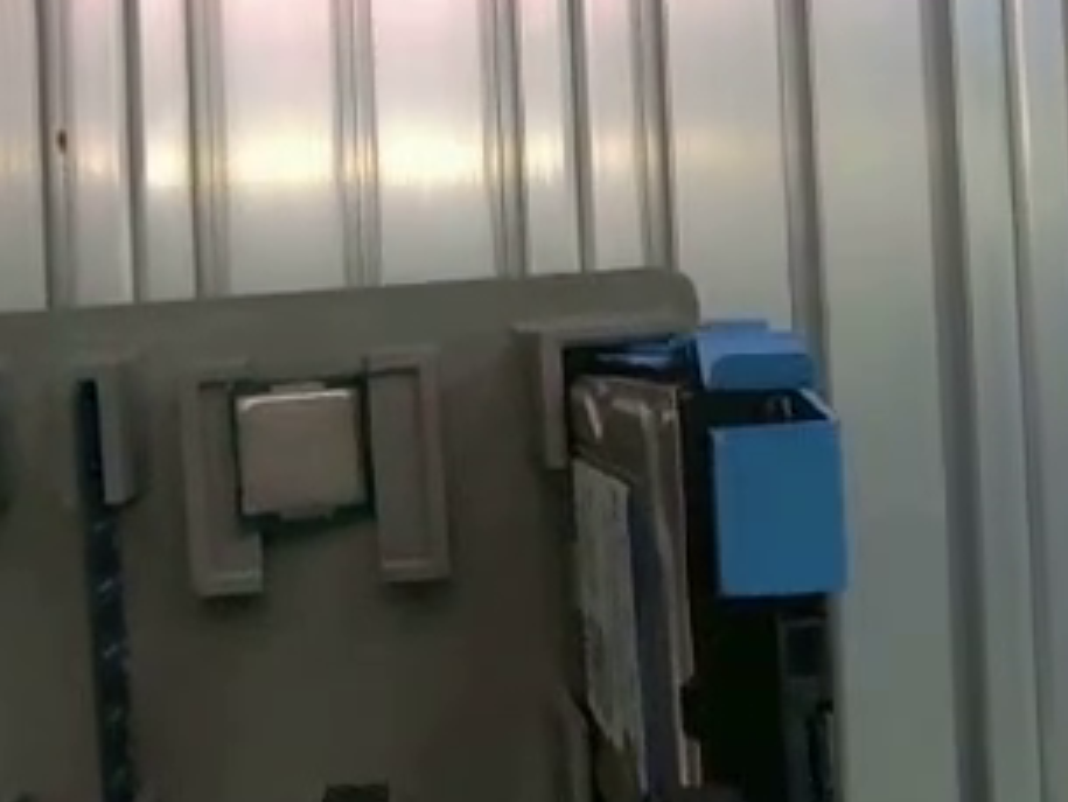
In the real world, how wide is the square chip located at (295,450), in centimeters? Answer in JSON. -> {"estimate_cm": 3.1}
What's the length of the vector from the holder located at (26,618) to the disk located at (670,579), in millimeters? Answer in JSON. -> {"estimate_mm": 199}
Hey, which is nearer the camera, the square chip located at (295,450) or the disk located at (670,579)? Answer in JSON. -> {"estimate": "disk"}
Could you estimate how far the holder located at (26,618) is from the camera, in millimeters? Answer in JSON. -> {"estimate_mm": 358}
